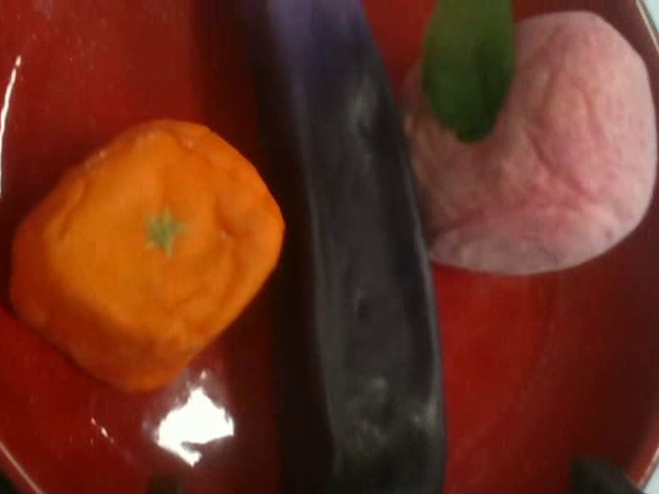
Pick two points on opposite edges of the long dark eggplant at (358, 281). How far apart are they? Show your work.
True size ≈ 3.9 cm
Opposite edges: (279, 292), (429, 273)
Size in pixels = √((429 − 279)² + (292 − 273)²) = 151 px
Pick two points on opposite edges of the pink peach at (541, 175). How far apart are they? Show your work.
True size ≈ 6.4 cm
Opposite edges: (516, 48), (560, 271)
Size in pixels = √((560 − 516)² + (271 − 48)²) = 227 px
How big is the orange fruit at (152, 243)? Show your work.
True size ≈ 6.3 cm
Opposite edges: (57, 346), (238, 152)
Size in pixels = √((238 − 57)² + (346 − 152)²) = 265 px
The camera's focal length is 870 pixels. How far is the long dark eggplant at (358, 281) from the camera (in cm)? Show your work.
Distance from the camera = focal length × true size ÷ size in pixels = 870 × 3.9 ÷ 151 = 22.5 cm
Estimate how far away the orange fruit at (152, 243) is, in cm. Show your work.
Distance from the camera = focal length × true size ÷ size in pixels = 870 × 6.3 ÷ 265 = 20.7 cm
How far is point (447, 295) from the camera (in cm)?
27.3
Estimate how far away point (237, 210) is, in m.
0.197
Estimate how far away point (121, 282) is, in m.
0.187
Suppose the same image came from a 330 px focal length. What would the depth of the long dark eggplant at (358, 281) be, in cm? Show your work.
Distance from the camera = focal length × true size ÷ size in pixels = 330 × 3.9 ÷ 151 = 8.5 cm
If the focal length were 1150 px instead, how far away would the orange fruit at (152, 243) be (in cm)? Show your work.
Distance from the camera = focal length × true size ÷ size in pixels = 1150 × 6.3 ÷ 265 = 27.3 cm
